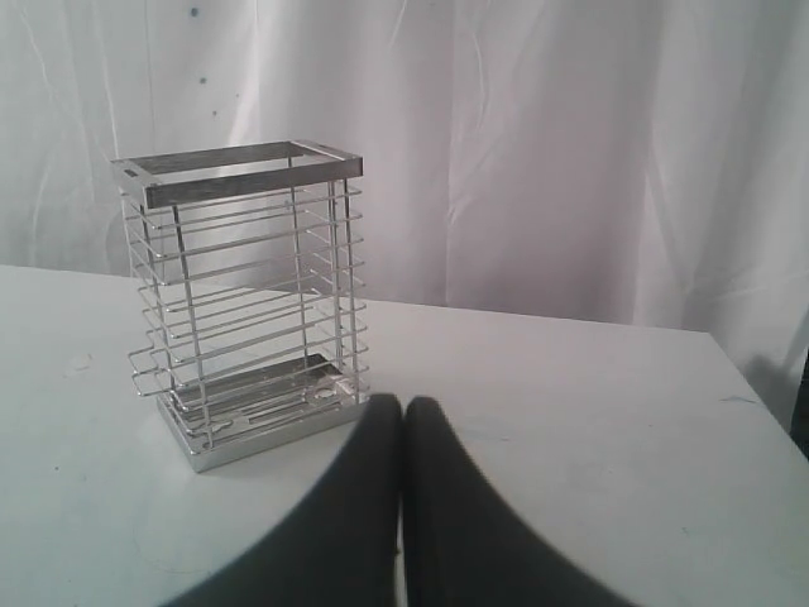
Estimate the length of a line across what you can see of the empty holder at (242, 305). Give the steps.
True size ≈ 22.9 cm
Edges: (235, 147), (263, 451)
Size in the image = √((263 - 235)² + (451 - 147)²) = 305 px
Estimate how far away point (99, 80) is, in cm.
78.3
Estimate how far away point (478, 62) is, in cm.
66.0
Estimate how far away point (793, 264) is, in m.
0.66
